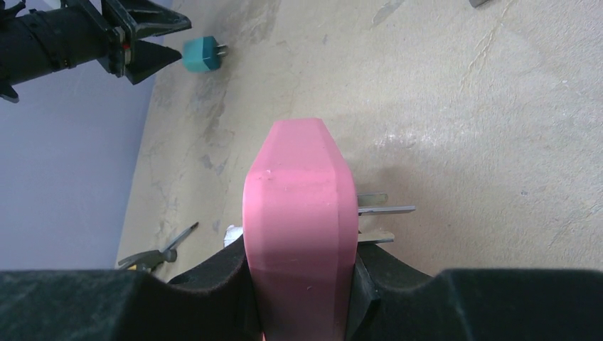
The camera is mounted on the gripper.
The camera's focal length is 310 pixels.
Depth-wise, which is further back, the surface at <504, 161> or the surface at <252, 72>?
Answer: surface at <252, 72>
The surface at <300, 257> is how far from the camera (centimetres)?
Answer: 8.3
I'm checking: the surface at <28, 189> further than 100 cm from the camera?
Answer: nope
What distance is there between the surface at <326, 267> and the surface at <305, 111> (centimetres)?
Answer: 22.4
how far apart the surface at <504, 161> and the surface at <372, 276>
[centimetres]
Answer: 13.4
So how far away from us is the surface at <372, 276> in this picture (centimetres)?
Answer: 7.9
